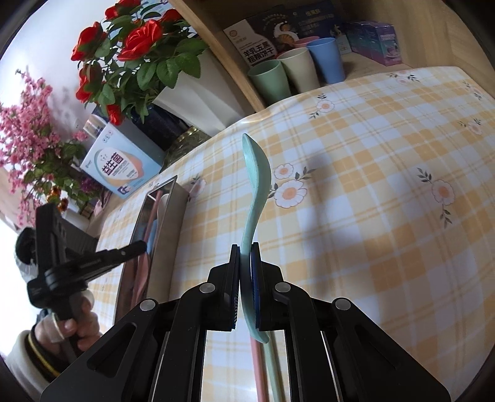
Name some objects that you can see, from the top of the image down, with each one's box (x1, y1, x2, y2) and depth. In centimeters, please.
blue plastic cup: [306, 37, 345, 84]; 27.0 cm
beige plastic cup: [277, 47, 321, 93]; 28.9 cm
white flower pot: [154, 49, 254, 136]; 32.6 cm
green plastic cup: [248, 60, 291, 105]; 29.5 cm
light blue box: [80, 119, 165, 199]; 50.8 cm

